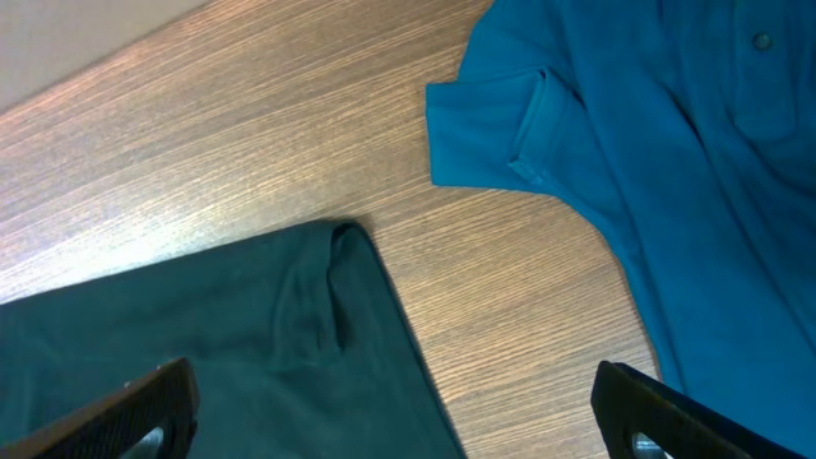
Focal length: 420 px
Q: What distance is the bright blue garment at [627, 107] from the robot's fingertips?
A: 28.9 cm
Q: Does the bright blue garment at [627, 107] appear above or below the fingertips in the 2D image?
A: above
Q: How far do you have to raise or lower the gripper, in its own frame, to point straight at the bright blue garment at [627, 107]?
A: 2.7 cm up
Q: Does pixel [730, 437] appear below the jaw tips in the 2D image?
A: yes
